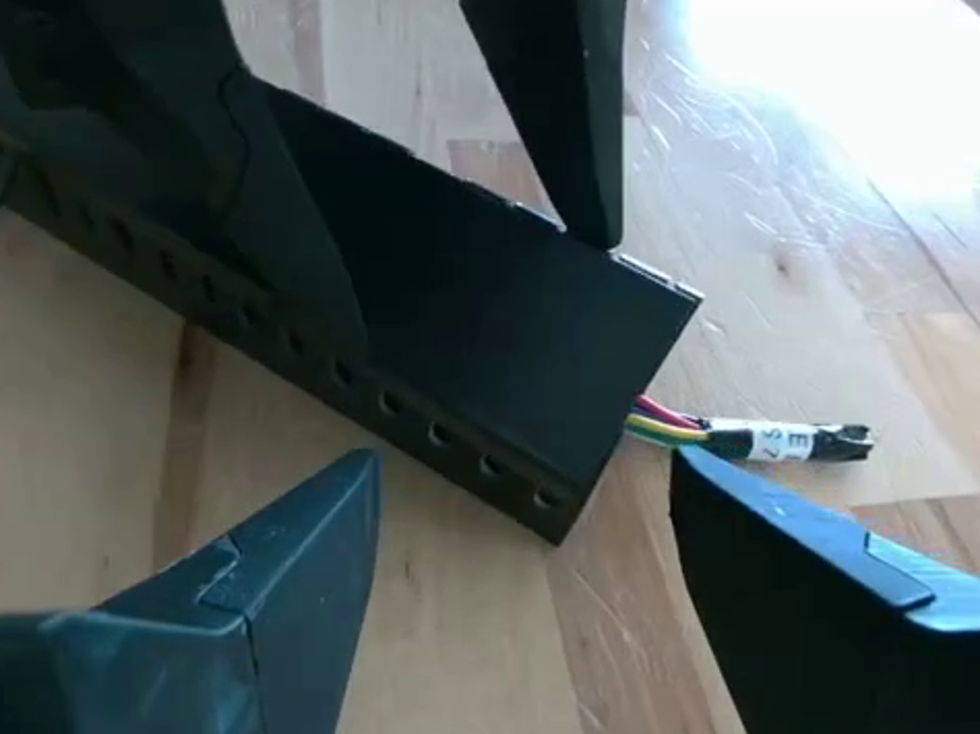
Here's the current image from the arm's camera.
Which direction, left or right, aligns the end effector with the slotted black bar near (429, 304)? left
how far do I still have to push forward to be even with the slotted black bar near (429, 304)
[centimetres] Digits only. 4.2
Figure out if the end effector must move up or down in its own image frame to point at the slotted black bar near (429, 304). up
